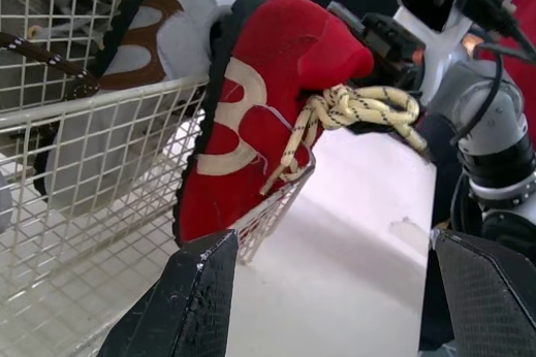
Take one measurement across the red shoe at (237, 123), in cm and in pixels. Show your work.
Physical size ≈ 12.5 cm
Edges: (177, 202), (324, 9)
Apparent size = √((324 − 177)² + (202 − 9)²) = 243 px
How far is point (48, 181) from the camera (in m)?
0.198
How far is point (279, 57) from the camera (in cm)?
18.6
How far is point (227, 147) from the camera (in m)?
0.207
